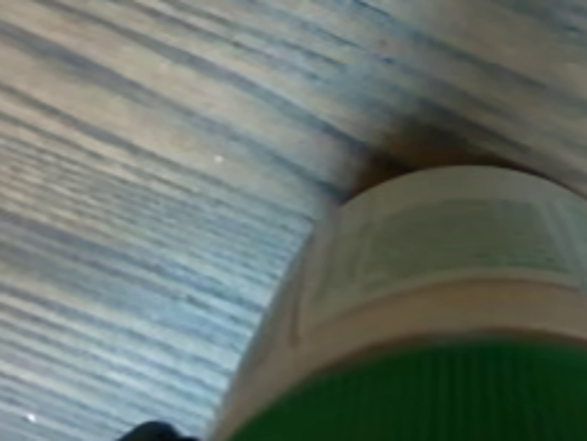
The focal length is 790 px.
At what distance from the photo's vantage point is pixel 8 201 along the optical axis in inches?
6.42

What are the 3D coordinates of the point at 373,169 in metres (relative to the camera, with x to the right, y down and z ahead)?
(0.015, -0.009, 0.143)

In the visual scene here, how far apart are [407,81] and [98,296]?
0.245ft

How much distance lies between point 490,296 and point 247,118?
2.94 inches

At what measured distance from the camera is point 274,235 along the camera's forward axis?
0.153 m

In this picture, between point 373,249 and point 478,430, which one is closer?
point 478,430

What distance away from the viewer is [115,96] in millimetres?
150

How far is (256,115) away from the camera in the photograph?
5.70 inches

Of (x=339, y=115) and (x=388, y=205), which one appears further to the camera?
(x=339, y=115)

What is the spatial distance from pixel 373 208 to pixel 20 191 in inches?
2.91

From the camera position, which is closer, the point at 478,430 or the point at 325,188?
the point at 478,430

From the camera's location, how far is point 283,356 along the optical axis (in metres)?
0.086

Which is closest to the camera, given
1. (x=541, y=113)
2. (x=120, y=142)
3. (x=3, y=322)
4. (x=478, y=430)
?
(x=478, y=430)

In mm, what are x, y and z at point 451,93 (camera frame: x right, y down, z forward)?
(27, -22, 135)

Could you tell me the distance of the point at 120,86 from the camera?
14.9cm

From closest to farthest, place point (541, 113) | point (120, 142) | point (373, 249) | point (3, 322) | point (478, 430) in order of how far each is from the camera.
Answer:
point (478, 430)
point (373, 249)
point (541, 113)
point (120, 142)
point (3, 322)

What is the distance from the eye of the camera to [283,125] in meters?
0.144

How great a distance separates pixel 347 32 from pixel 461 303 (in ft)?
0.226

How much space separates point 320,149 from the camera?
0.473 feet

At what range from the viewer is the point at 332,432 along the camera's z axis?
0.070 metres

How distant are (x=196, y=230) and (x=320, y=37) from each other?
0.144 feet

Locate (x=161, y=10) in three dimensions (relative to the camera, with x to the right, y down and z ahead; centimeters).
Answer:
(-2.2, -3.6, 14.2)

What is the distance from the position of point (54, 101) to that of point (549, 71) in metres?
0.088
